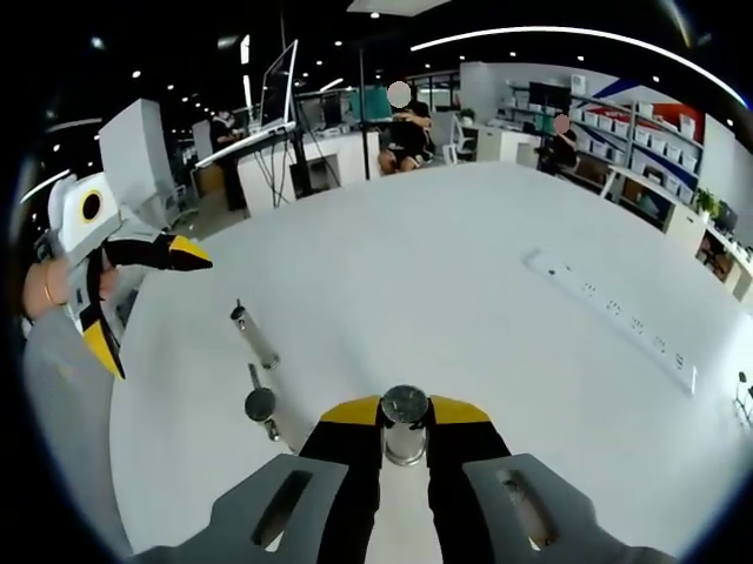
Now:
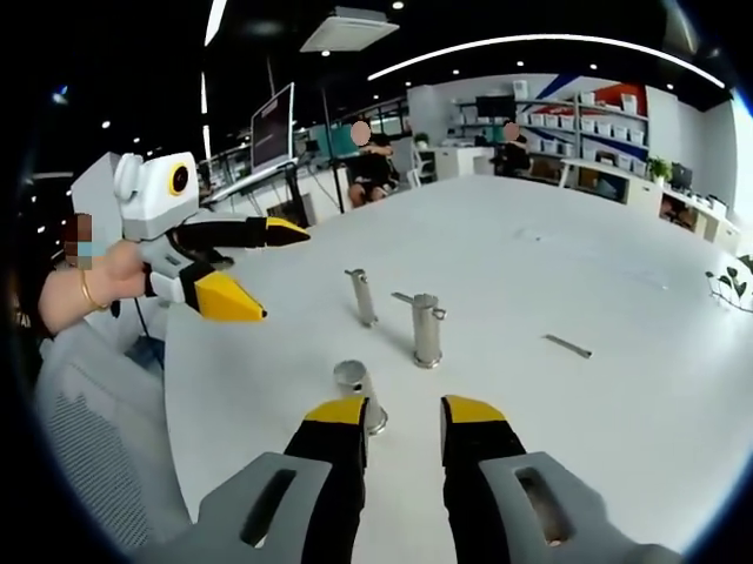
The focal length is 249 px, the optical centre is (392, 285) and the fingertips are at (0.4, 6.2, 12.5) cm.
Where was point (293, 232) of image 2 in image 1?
[195, 257]
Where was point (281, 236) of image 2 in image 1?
[186, 261]
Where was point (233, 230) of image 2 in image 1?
[144, 250]
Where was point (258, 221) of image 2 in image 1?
[164, 242]
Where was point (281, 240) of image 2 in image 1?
[187, 265]
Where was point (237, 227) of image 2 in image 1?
[146, 247]
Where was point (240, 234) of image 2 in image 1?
[150, 254]
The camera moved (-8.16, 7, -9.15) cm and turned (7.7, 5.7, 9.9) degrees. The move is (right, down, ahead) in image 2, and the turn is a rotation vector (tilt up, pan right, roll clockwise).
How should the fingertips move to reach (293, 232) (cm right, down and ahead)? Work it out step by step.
Match in image 1: (195, 257)
Lens distortion: too large to triangulate
Estimated depth ~ 21.5 cm
Right of the camera ~ -9.2 cm
Down from the camera ~ -5.0 cm
From the fingertips = (right, down, depth) - fingertips = (-9.2, -5.0, 21.5) - (0.4, 6.2, 12.5) = (-9.6, -11.2, 9.0) cm
Between the fingers? no
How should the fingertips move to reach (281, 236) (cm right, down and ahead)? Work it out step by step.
Match in image 1: (186, 261)
Lens distortion: too large to triangulate
Estimated depth ~ 21.3 cm
Right of the camera ~ -10.3 cm
Down from the camera ~ -4.6 cm
From the fingertips = (right, down, depth) - fingertips = (-10.3, -4.6, 21.3) - (0.4, 6.2, 12.5) = (-10.7, -10.8, 8.8) cm
Between the fingers? no
